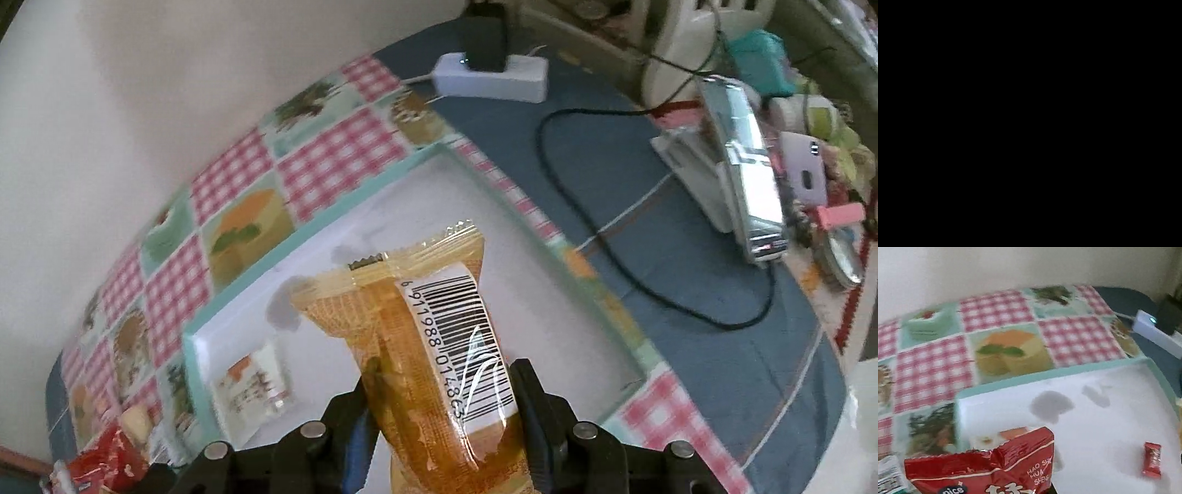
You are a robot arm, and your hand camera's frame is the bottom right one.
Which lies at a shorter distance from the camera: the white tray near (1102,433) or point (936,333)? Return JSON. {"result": "white tray near (1102,433)"}
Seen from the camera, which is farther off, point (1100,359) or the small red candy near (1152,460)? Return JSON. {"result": "point (1100,359)"}
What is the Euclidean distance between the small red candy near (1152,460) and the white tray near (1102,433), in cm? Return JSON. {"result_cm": 7.1}
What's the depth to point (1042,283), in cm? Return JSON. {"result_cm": 45.9}
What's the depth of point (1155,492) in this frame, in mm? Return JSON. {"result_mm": 204}
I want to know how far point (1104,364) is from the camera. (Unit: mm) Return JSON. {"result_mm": 290}
